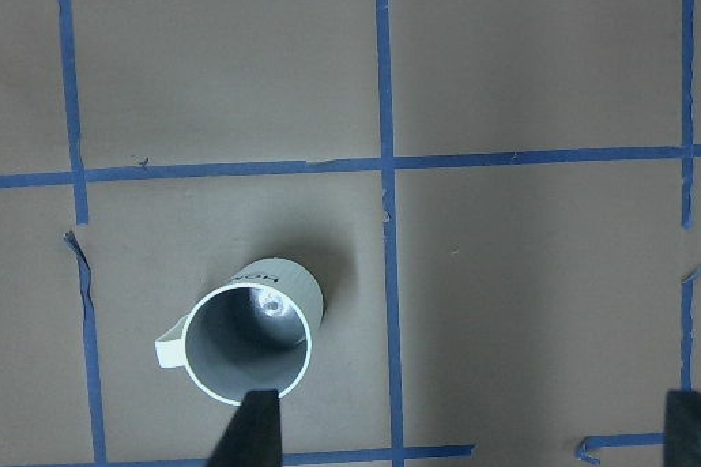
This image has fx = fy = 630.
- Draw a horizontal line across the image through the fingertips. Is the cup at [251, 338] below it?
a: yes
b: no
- b
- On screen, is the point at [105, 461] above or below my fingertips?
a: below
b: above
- a
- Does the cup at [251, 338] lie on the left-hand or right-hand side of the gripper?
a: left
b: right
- a
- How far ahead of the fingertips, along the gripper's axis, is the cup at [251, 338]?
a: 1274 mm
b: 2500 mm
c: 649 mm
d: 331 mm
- d
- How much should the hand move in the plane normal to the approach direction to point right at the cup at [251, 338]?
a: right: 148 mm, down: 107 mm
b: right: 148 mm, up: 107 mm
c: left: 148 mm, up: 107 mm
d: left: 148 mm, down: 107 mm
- d
